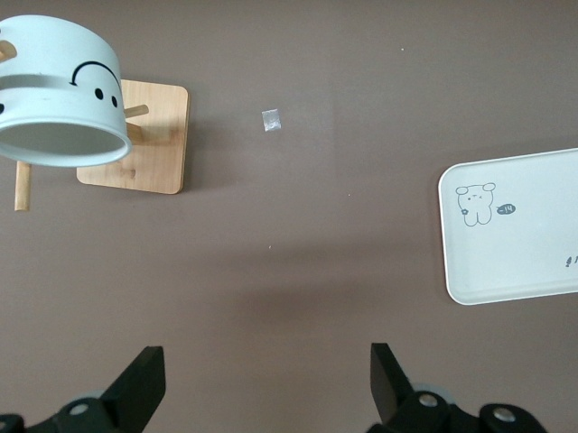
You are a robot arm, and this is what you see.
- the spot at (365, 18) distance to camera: 0.505 m.
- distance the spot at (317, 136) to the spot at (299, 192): 0.088 m.
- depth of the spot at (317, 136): 0.527 m.
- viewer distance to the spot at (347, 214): 0.539 m.
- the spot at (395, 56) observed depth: 0.511 m.
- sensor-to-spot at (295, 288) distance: 0.554 m.
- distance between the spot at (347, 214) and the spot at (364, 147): 0.104 m.
